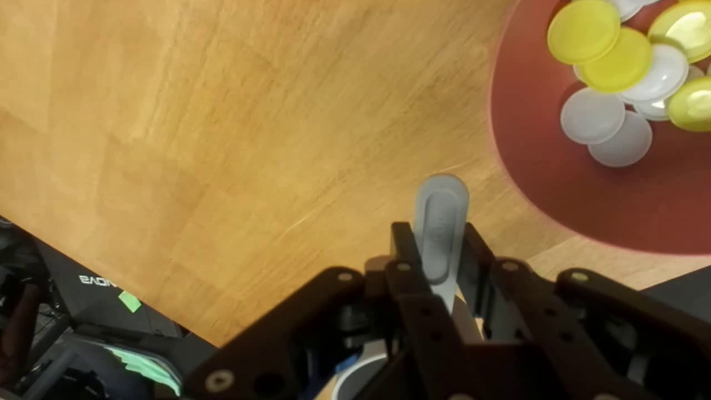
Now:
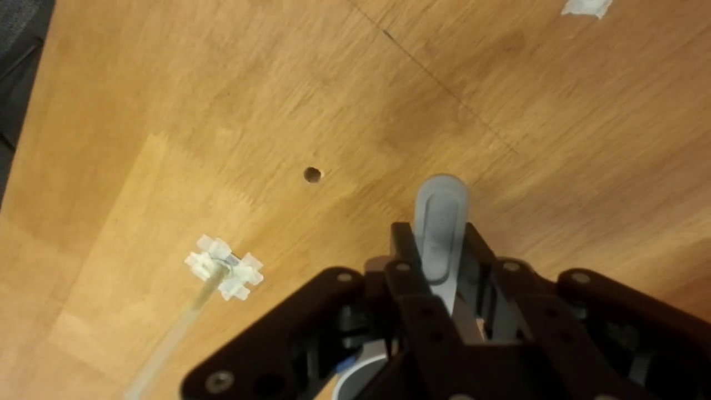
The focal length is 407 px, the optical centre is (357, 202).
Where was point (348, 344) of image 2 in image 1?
on the gripper
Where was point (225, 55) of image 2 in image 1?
out of view
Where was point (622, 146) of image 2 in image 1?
out of view
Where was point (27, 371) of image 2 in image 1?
out of view
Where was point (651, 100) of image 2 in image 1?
out of view
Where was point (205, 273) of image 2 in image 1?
out of view
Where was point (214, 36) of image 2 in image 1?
out of view
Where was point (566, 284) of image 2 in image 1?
on the gripper
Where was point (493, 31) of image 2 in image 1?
out of view
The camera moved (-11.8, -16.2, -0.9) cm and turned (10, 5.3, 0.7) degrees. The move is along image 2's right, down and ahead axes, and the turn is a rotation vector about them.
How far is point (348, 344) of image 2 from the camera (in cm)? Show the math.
Match in image 1: it moves with the camera, so can't triangulate
Depth ≈ 12.1 cm
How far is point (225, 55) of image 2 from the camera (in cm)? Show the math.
Match in image 1: out of view, so can't triangulate
Depth ≈ 19.7 cm
